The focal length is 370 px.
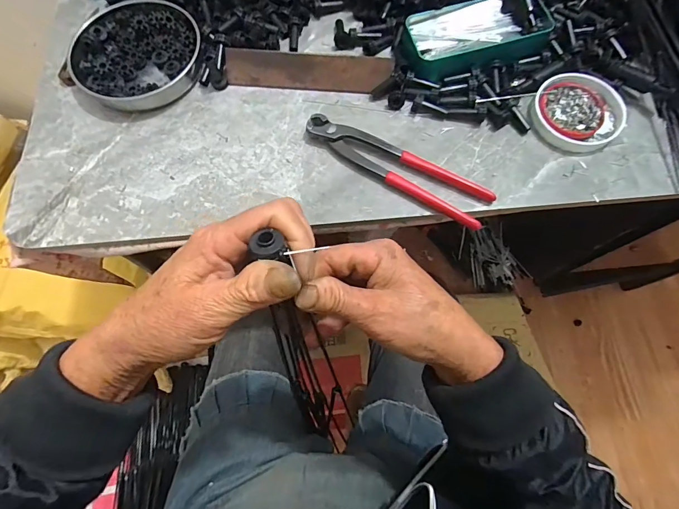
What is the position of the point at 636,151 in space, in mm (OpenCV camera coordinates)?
(311, -108, 391)

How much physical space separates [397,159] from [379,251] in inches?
6.89

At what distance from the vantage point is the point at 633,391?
1.096 m

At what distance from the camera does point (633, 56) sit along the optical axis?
42.5cm

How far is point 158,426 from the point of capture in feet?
3.328

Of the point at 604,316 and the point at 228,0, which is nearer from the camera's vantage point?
the point at 228,0

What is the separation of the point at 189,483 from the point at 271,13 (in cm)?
56.5

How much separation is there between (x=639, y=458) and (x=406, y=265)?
4.109 ft

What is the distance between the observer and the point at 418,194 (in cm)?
36.9

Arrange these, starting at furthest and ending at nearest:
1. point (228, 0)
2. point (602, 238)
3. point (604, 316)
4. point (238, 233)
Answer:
point (604, 316)
point (602, 238)
point (228, 0)
point (238, 233)

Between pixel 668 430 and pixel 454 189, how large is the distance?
1196 millimetres

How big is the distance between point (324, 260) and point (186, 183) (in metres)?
0.216

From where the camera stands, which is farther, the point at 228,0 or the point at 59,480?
the point at 228,0

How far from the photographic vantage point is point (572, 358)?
1121 millimetres

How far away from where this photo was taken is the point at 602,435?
1074 mm

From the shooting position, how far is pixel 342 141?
391mm

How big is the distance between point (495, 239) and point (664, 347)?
0.627 metres

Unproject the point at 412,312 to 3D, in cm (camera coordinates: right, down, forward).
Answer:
(4.4, 3.5, 22.6)

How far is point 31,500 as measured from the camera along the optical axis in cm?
19.3

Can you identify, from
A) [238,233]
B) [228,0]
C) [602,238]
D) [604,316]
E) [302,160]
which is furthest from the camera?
[604,316]

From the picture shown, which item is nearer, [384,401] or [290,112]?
[290,112]

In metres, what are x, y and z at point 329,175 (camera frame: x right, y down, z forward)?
(-0.010, -0.081, 0.383)

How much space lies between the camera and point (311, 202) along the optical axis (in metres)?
0.374
